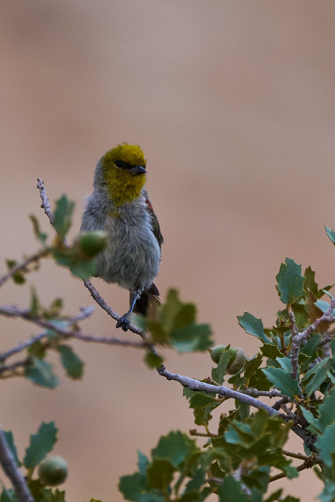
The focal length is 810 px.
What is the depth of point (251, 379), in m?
0.208
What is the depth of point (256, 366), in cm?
20.6
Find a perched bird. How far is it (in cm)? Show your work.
Position in the image: (125, 227)
Edges: (115, 147), (127, 329)
Size in pixels = sqrt((127 - 115)^2 + (329 - 147)^2) = 182 px
Physical size: about 8.0 cm
Distance = focal length * physical size / size in pixels = 810 * 8.0 / 182 = 35.6 cm
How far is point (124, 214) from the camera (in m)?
0.350
